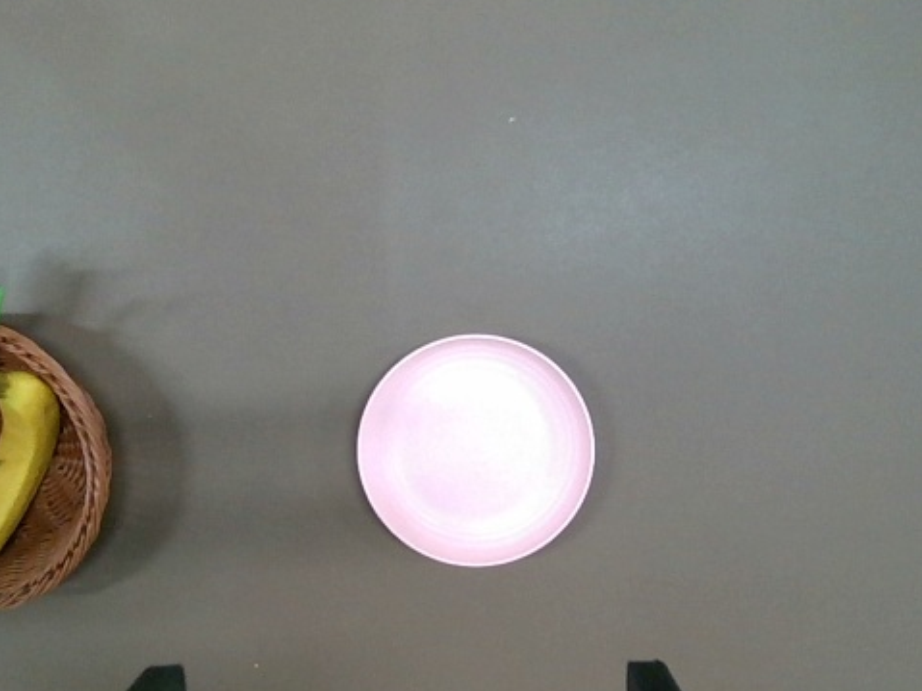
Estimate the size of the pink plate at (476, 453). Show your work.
True size: about 19.7 cm
Edge pixels: (357, 451), (595, 451)
Apparent size = 595 - 357 = 238 px
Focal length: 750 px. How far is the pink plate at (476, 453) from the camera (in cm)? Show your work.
Distance from the camera = focal length * true size / apparent size = 750 * 19.7 / 238 = 62.1 cm
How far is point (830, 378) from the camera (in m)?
0.621
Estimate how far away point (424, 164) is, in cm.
60.6
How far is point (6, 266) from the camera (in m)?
0.629
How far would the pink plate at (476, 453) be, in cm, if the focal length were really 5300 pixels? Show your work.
Distance from the camera = focal length * true size / apparent size = 5300 * 19.7 / 238 = 438.7 cm
